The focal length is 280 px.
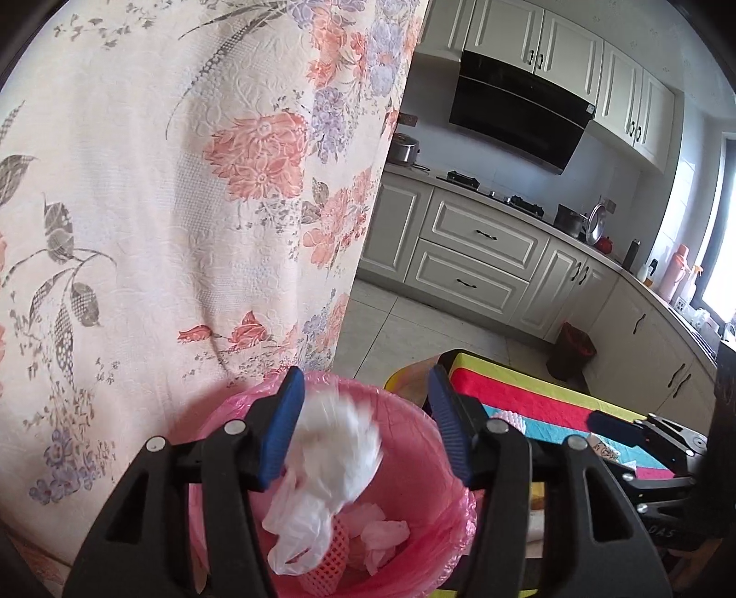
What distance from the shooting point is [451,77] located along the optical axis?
4.933 feet

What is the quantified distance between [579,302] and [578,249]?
0.36 metres

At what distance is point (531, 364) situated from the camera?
61.23 inches

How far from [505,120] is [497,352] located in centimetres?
152.3

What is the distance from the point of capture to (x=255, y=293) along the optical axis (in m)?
0.23

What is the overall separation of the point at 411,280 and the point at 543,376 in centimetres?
106.2

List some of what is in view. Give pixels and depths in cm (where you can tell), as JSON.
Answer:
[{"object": "floral curtain", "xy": [184, 207], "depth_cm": 14.5}, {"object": "white plastic bag", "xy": [299, 534]}, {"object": "dark floor bin", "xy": [573, 350], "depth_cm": 135.0}, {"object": "pink-lined trash bin", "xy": [416, 479], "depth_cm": 26.3}]

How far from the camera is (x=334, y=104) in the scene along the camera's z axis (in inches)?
9.29

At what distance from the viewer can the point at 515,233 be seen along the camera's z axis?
4.689 feet

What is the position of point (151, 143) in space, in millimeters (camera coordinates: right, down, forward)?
(-116, -86, 102)

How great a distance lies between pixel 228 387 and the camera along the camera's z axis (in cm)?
26.1

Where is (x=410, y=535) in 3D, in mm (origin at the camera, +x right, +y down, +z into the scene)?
(46, 239, 217)

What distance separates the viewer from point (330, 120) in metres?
0.25

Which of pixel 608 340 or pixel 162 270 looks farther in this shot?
pixel 608 340

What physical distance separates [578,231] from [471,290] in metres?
0.81

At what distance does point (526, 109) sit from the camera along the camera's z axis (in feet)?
4.23

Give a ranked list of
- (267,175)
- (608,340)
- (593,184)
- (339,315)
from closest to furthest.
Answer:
(267,175) < (339,315) < (608,340) < (593,184)

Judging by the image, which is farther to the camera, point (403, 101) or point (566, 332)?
point (403, 101)
